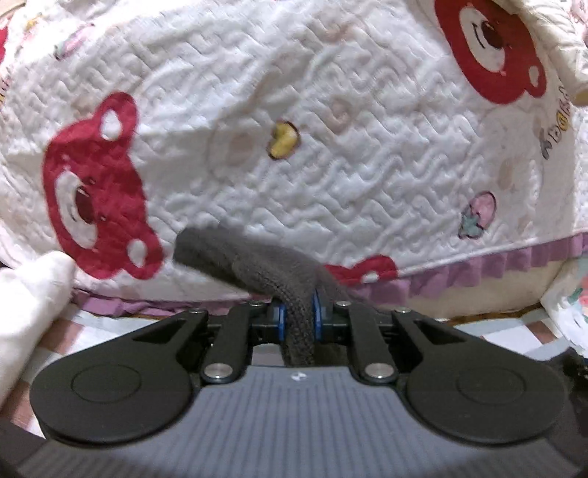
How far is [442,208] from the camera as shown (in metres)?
0.319

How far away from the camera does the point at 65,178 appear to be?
0.271 metres

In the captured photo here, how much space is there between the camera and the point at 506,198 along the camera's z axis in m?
0.319

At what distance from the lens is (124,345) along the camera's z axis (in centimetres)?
6.3

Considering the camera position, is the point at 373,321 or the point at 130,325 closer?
the point at 373,321

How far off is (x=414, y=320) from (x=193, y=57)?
1.005ft

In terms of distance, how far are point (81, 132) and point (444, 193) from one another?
468 millimetres

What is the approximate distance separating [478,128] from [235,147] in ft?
0.999

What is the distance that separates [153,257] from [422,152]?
353 mm

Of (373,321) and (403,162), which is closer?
(373,321)

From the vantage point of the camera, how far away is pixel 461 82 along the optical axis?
26.6 centimetres

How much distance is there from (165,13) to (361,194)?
0.326 meters

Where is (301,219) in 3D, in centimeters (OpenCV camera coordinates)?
(0.5, -0.9, 31.2)

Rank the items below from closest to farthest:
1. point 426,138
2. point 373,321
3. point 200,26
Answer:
1. point 373,321
2. point 200,26
3. point 426,138

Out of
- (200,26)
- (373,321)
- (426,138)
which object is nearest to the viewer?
(373,321)

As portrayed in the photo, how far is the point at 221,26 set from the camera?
234mm

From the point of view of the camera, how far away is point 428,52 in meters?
0.254

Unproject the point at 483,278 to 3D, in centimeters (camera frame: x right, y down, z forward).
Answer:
(29.4, 8.0, 35.7)

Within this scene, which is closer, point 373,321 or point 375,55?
point 373,321

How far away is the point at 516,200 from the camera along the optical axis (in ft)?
1.051

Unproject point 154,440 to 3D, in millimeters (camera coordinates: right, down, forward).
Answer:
(-27, 41, 35)

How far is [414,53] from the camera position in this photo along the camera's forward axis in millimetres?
255

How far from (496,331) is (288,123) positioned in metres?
0.474
